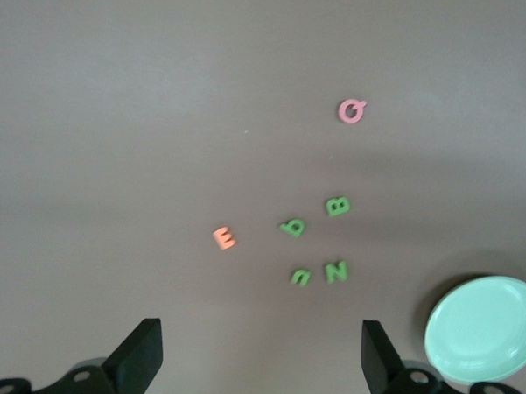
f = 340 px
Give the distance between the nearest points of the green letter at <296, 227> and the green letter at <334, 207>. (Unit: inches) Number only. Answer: 1.5
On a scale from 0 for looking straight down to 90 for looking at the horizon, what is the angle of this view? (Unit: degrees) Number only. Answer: 13
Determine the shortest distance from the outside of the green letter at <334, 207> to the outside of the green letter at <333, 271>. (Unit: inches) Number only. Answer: 2.9
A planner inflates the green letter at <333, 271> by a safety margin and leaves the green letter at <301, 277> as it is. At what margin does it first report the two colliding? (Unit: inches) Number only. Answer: 0.9
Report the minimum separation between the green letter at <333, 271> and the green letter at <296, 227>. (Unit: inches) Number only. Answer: 2.7
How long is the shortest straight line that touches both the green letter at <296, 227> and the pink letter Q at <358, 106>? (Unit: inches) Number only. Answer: 6.0
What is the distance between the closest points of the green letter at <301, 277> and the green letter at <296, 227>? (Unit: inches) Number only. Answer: 2.2
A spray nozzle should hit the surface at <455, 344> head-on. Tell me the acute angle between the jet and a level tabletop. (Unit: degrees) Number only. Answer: 88
